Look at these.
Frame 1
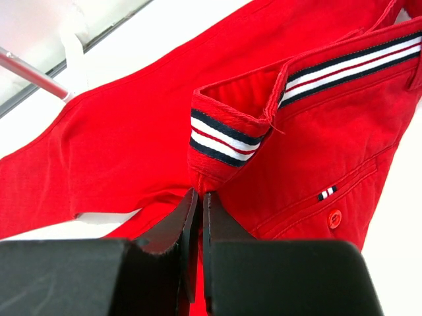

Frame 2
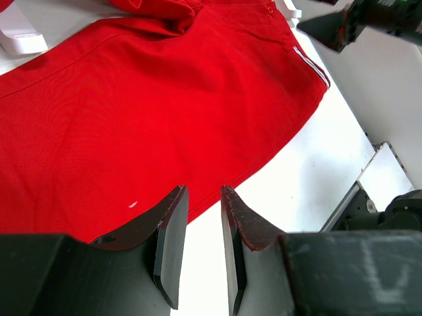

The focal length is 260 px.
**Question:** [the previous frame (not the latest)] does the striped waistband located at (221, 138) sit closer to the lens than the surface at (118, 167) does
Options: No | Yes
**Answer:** Yes

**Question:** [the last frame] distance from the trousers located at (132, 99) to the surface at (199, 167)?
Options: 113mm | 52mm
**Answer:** 113mm

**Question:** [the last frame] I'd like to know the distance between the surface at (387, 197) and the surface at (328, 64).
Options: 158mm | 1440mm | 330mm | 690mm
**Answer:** 330mm

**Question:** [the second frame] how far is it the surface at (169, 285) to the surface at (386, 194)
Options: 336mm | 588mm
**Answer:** 588mm

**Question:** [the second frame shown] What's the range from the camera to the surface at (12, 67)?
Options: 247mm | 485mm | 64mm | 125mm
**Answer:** 247mm

